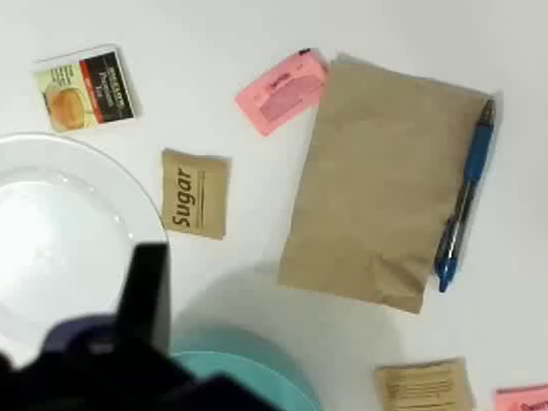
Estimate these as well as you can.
[request] Sanity check: how long is the tan napkin near column 383, row 185 really? [centimetres]
[reply] 15.5
